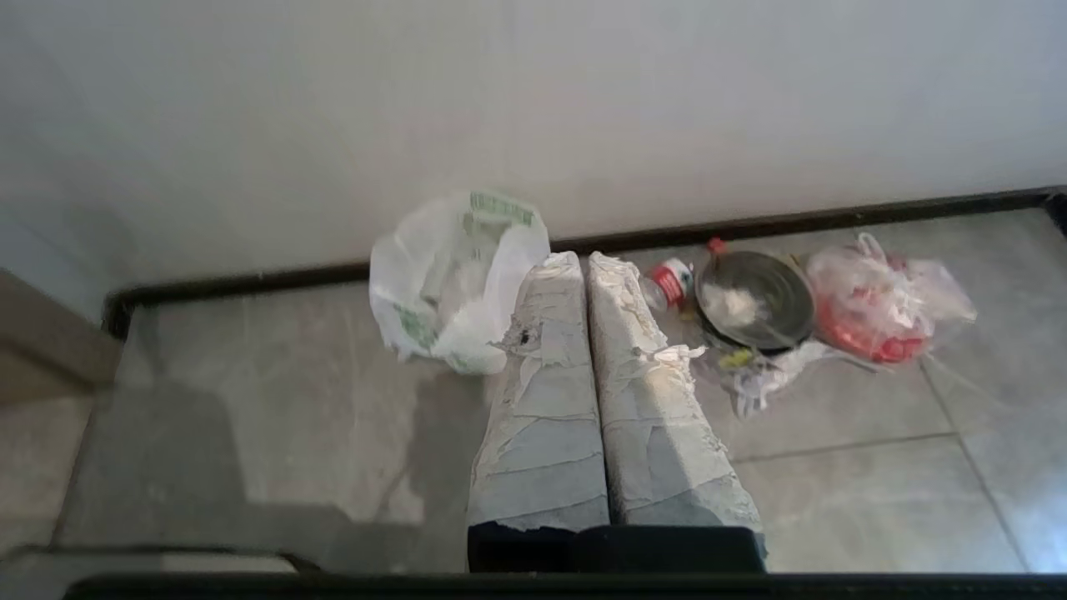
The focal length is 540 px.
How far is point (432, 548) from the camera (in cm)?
69.3
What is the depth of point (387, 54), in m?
0.560
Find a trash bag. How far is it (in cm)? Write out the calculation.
Pixel: (450, 275)
Edges: (417, 355), (486, 190)
Size in the image = sqrt((486 - 417)^2 + (355 - 190)^2) = 179 px
True size ≈ 23.9 cm
Distance = focal length * true size / size in the image = 540 * 23.9 / 179 = 72.1 cm
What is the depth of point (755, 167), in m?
0.796
